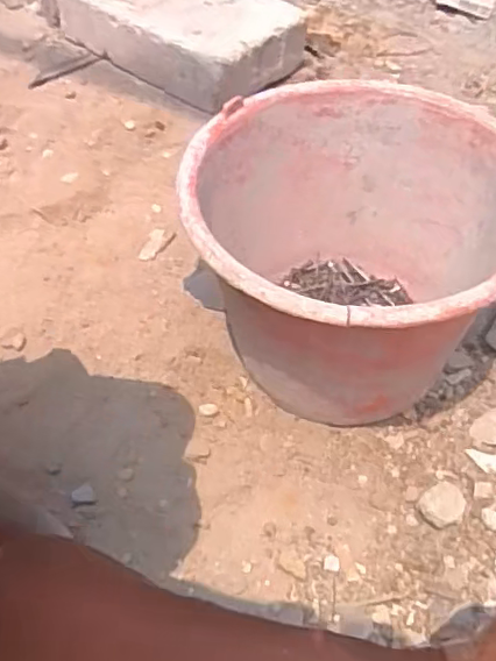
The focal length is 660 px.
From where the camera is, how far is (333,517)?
1.789 ft

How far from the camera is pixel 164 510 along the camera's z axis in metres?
0.54

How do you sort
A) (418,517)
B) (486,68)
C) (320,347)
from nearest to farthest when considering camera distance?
(320,347) < (418,517) < (486,68)

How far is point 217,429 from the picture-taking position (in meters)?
0.60

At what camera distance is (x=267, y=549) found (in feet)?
1.73

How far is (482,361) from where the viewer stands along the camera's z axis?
645mm

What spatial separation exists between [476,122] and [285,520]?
14.65 inches

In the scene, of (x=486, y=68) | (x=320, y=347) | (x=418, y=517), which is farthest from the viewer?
(x=486, y=68)

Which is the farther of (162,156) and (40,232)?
(162,156)

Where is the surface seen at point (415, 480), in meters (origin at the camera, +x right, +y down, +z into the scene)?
(0.148, 0.134, 0.569)

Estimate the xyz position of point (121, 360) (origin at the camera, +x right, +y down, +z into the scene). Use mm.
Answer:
(-124, 31, 646)

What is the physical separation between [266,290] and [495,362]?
316mm

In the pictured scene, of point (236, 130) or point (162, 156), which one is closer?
point (236, 130)

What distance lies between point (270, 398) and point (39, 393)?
21.8 cm

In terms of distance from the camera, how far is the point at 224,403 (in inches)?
24.40

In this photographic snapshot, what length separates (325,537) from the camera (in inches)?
21.06

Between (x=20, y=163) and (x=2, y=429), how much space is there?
378 mm

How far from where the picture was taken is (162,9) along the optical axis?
94.1 centimetres

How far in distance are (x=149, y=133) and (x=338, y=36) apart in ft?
1.31

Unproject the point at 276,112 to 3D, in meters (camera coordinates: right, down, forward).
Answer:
(0.025, -0.188, 0.596)

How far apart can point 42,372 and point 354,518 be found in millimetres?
324

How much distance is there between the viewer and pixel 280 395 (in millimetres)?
592
